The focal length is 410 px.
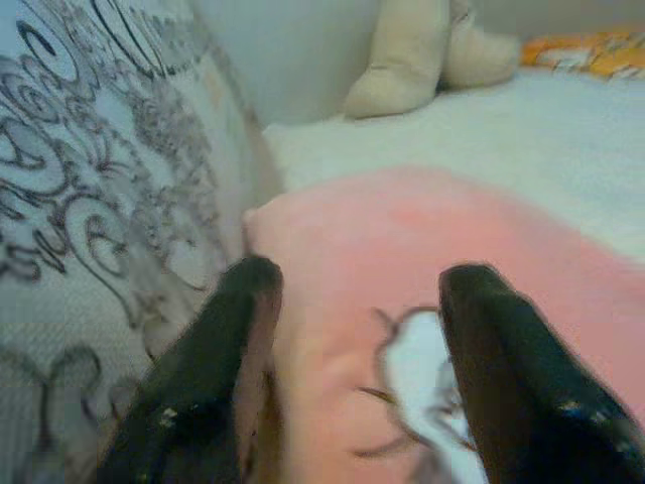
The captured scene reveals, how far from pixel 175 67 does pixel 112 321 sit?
0.309 metres

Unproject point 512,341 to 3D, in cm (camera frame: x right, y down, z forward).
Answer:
(3.1, 1.6, 6.9)

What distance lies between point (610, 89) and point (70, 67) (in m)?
1.008

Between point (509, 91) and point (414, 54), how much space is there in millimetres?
243

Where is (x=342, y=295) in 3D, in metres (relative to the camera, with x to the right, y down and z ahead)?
(0.008, 0.026, 0.202)

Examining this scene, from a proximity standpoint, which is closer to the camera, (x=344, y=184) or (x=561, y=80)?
(x=344, y=184)

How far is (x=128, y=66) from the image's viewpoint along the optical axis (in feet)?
0.772

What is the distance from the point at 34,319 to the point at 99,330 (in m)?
0.018

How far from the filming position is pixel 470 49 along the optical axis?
1021mm

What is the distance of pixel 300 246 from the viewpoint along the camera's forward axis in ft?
0.870

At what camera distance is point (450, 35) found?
1028mm

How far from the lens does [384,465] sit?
0.436 feet

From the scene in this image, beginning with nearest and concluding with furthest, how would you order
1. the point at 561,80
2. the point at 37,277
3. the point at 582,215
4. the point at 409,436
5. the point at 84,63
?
the point at 37,277
the point at 409,436
the point at 84,63
the point at 582,215
the point at 561,80

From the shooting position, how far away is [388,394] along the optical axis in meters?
0.153

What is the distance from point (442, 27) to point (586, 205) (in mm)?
710

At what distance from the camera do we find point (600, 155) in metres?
0.593

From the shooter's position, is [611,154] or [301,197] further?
[611,154]

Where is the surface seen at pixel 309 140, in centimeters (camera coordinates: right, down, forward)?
(-3.6, -23.7, 94.8)

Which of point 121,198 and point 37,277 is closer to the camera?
point 37,277

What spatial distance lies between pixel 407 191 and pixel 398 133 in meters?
0.600

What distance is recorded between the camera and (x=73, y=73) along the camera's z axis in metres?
0.163

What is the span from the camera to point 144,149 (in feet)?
0.655

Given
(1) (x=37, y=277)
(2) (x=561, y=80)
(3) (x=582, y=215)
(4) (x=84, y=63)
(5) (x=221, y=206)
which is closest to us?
(1) (x=37, y=277)
